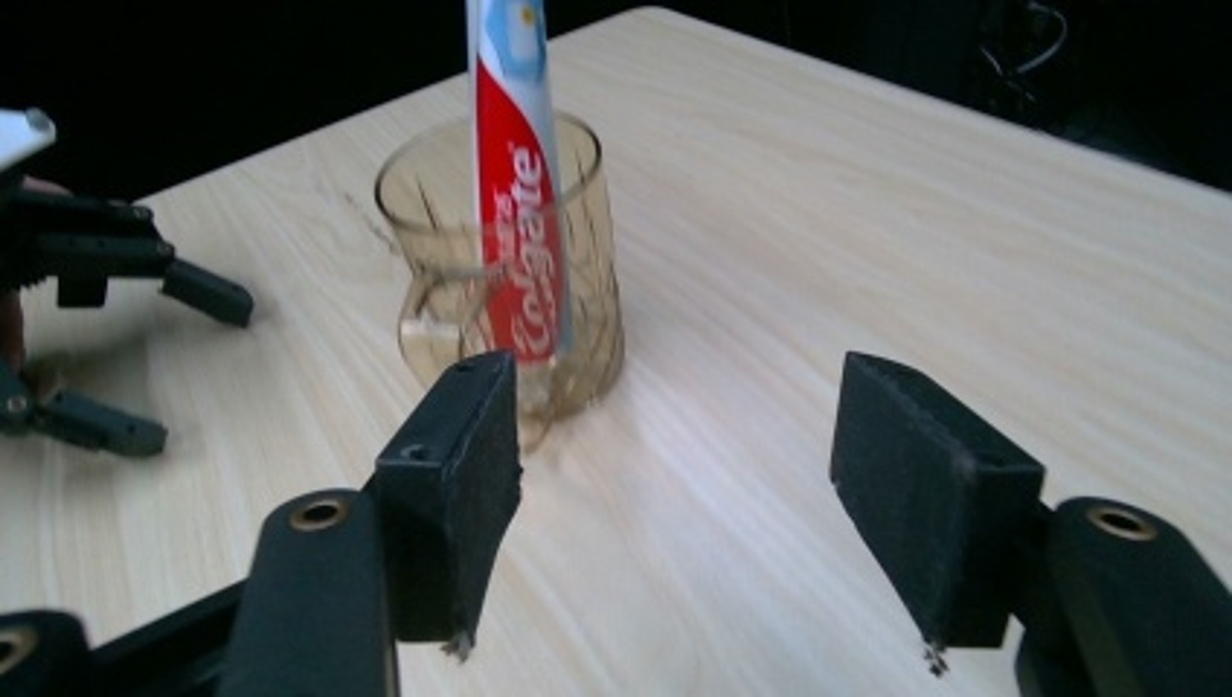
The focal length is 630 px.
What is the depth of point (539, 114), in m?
0.20
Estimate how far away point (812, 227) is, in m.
0.33
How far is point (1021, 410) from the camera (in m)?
0.24
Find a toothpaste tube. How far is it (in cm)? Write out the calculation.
Pixel: (515, 126)
Endpoints: (478, 184), (556, 178)
Span in pixels = √((556 - 478)² + (184 - 178)²) = 78 px
Actual span ≈ 2.6 cm
Depth = focal length × actual span / span in pixels = 630 × 2.6 / 78 = 21.0 cm
